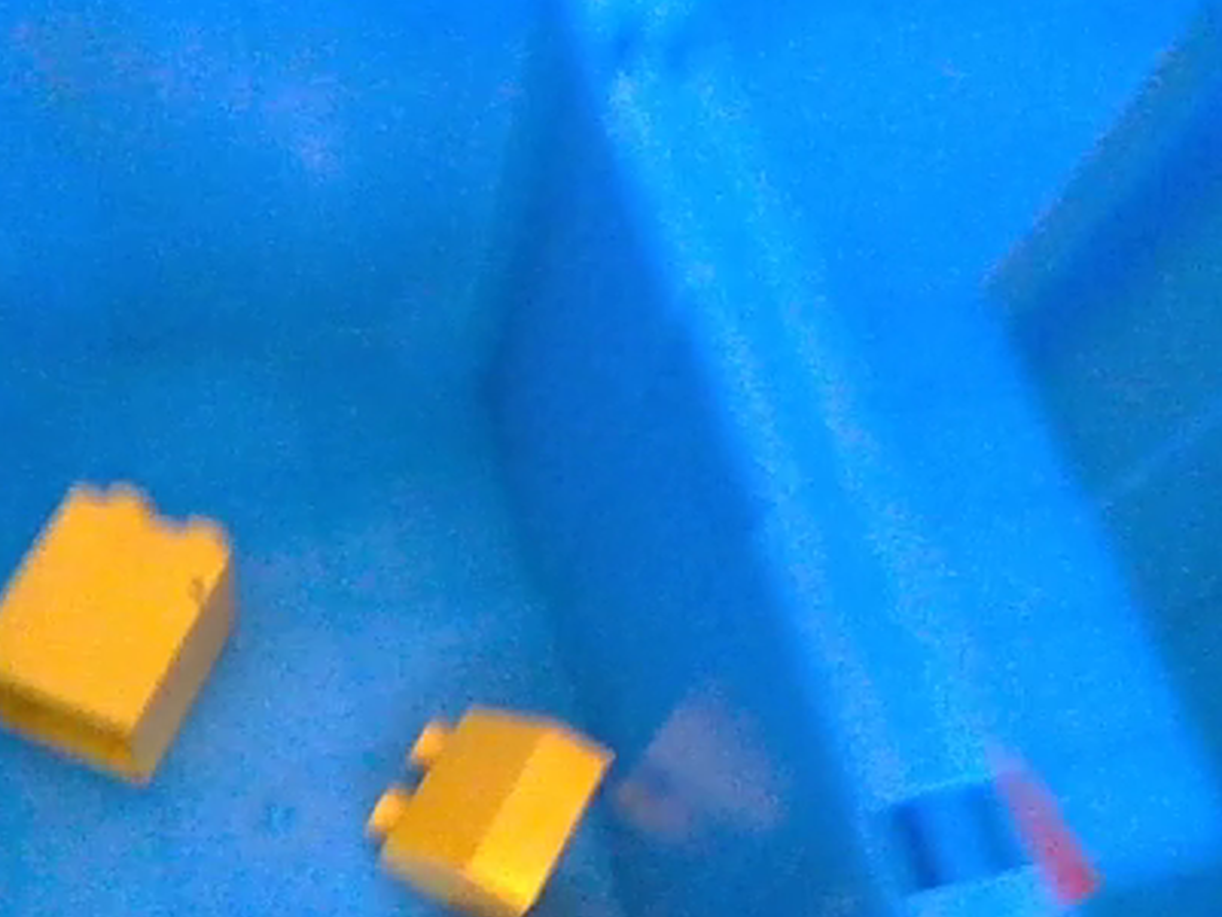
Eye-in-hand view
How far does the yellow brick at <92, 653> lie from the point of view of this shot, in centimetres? 21 cm
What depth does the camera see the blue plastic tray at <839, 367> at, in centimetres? 17 cm
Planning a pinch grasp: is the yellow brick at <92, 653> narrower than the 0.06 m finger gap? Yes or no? yes
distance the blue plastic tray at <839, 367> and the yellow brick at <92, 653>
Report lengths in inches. 5 in
